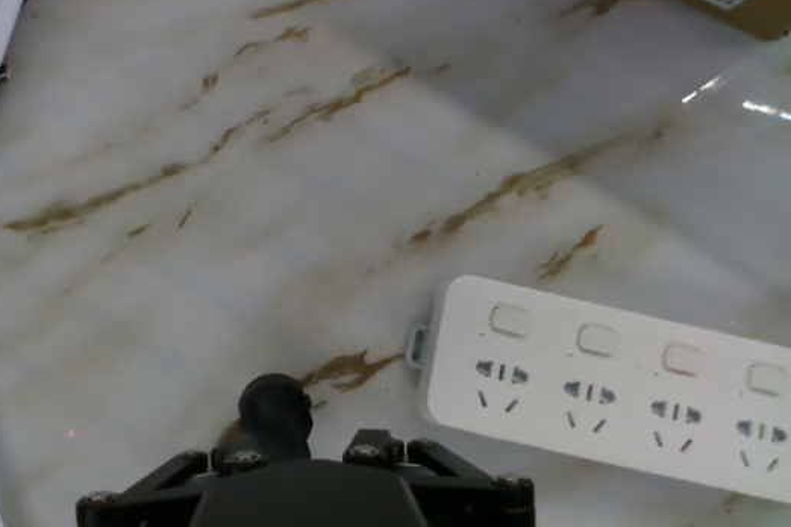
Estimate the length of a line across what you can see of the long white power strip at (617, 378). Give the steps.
Real size ~ 7.2 cm
Opposite edges: (599, 461), (632, 313)
Apparent size = sqrt((632 - 599)**2 + (461 - 313)**2) = 152 px
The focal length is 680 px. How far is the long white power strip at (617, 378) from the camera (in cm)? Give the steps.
Depth = focal length * real size / apparent size = 680 * 7.2 / 152 = 32.2 cm
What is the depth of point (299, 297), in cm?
35.3
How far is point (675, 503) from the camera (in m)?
0.342
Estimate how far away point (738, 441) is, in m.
0.322
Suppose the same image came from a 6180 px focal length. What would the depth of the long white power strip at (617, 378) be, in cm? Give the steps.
Depth = focal length * real size / apparent size = 6180 * 7.2 / 152 = 292.7 cm
